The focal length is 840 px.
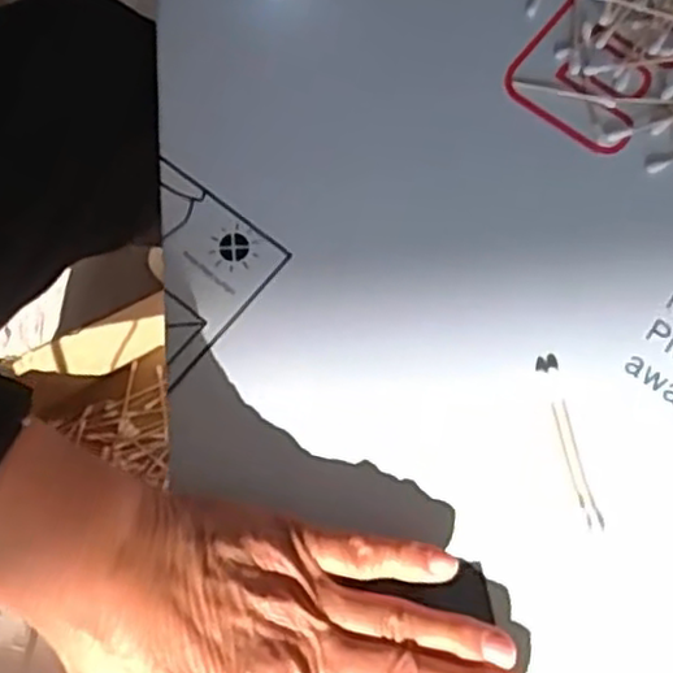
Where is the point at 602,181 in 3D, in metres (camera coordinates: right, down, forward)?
(0.128, -0.075, 0.400)

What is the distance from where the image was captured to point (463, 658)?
330 millimetres

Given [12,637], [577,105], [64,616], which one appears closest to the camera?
[64,616]

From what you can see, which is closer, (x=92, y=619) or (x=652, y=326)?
(x=92, y=619)

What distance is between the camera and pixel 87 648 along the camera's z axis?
0.294 metres

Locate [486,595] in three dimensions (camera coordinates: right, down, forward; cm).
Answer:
(6.0, 10.1, 35.1)

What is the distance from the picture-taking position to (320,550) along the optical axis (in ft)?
1.096

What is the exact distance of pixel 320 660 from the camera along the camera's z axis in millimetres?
319

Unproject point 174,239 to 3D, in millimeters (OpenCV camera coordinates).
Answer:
(-76, -46, 393)

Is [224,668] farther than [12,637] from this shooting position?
No

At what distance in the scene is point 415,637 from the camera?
1.079ft

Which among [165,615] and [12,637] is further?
[12,637]

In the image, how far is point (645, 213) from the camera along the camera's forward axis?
395 millimetres

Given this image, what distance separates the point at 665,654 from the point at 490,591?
0.071 metres

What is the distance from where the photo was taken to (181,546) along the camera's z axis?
12.27 inches

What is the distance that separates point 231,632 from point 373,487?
0.275 ft

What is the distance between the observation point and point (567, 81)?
0.416 meters

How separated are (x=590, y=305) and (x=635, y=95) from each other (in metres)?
0.117

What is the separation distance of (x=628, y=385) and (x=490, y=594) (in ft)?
0.351

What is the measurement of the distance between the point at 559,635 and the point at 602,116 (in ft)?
0.777

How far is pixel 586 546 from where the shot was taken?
0.355 metres

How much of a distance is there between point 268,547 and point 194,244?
143mm

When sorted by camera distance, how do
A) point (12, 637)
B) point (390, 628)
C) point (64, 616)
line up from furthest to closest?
point (12, 637)
point (390, 628)
point (64, 616)
